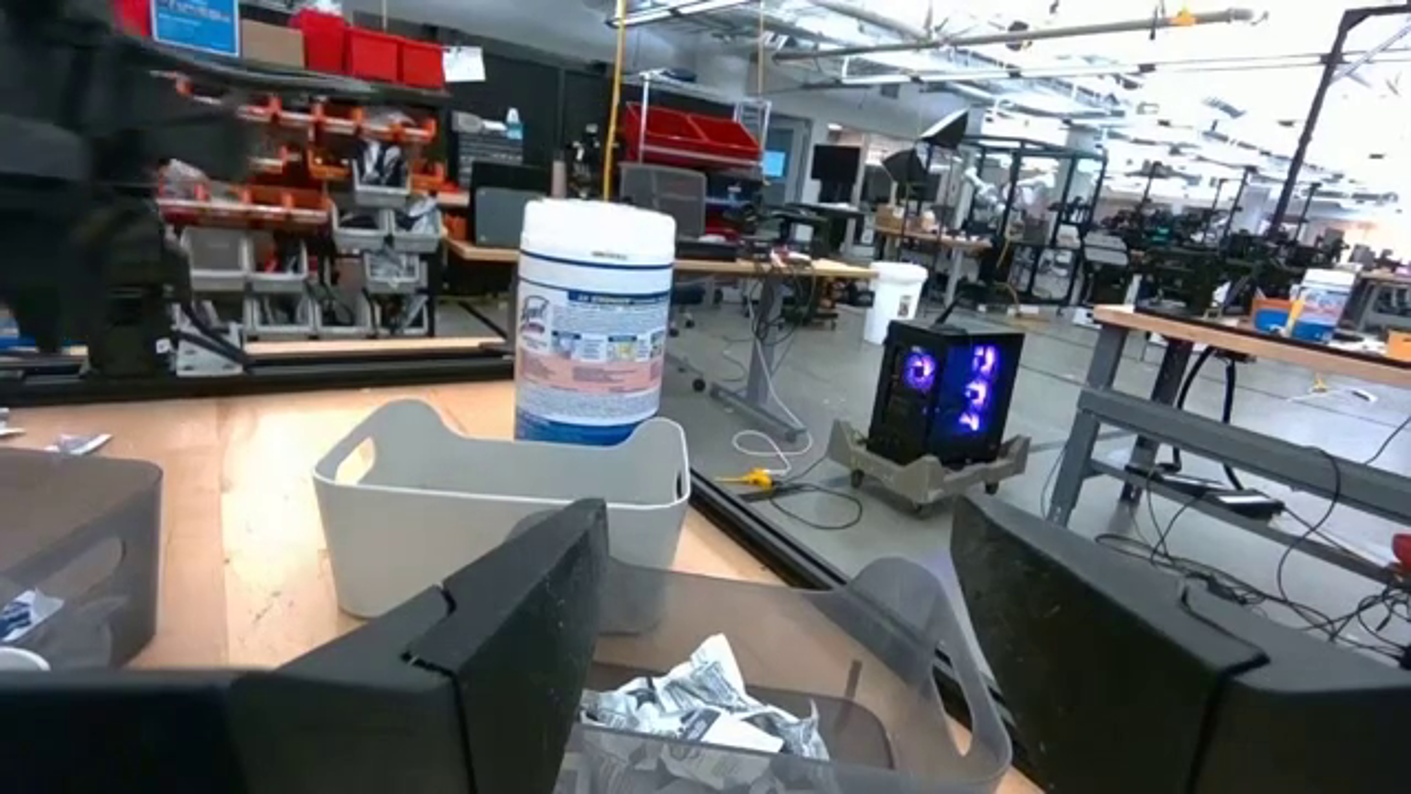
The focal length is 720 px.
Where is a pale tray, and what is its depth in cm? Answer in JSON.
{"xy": [497, 519], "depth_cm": 37.2}
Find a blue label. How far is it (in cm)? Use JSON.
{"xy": [589, 320], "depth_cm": 48.9}
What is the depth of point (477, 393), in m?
0.785
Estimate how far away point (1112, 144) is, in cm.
516.2
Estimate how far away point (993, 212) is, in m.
5.186
